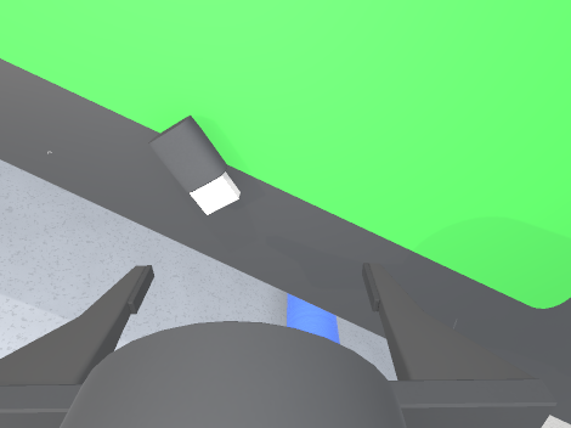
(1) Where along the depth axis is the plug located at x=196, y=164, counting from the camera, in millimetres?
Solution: The camera is 130 millimetres from the plug located at x=196, y=164.
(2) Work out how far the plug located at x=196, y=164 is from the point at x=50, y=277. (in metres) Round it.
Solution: Looks like 0.43 metres.
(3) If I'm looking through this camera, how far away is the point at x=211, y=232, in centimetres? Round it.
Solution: About 16 centimetres.
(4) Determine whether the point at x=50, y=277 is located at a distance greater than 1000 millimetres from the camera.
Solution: no
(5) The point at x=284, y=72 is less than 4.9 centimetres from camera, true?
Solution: no
